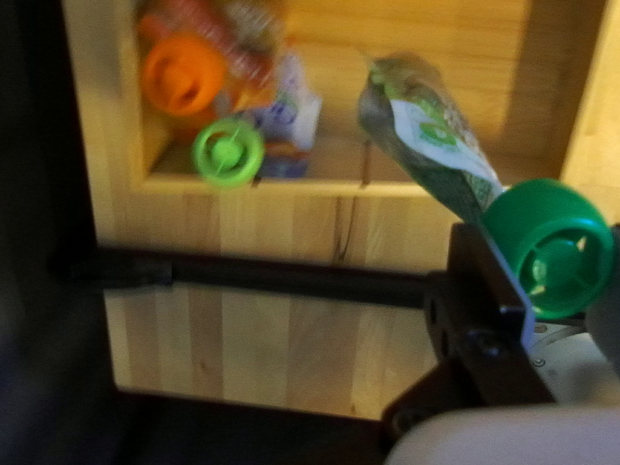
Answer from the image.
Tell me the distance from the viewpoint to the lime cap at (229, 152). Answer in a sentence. The lime cap at (229, 152) has a depth from the camera of 28.8 cm.
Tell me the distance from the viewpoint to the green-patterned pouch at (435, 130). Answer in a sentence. The green-patterned pouch at (435, 130) has a depth from the camera of 19.3 cm.
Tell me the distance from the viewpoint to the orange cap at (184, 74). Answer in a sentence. The orange cap at (184, 74) has a depth from the camera of 26.1 cm.
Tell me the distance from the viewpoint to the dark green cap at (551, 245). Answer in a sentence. The dark green cap at (551, 245) has a depth from the camera of 15.2 cm.
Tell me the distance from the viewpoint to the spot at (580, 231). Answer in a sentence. The spot at (580, 231) has a depth from the camera of 15.1 cm.
